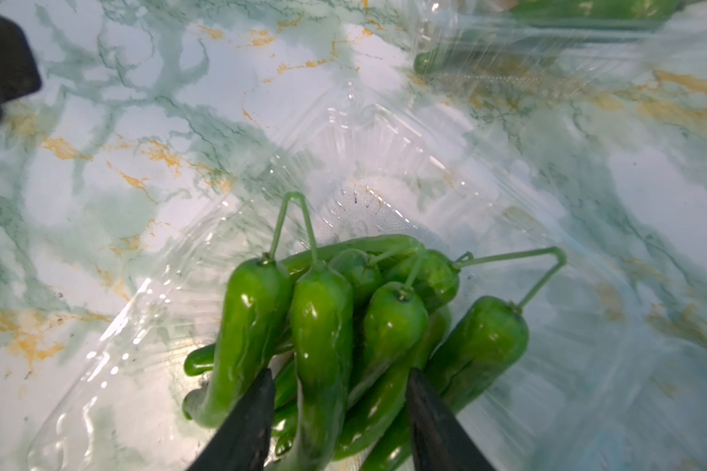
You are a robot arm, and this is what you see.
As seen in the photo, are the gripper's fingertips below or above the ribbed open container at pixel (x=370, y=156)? The gripper's fingertips appear below the ribbed open container at pixel (x=370, y=156) in the photo.
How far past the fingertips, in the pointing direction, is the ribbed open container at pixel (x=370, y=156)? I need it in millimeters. About 101 mm along the axis.
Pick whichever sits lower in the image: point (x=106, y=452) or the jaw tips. Point (x=106, y=452) is lower in the image.
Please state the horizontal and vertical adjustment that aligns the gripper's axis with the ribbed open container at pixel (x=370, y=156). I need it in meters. The gripper should go 0.021 m to the right and 0.049 m up.
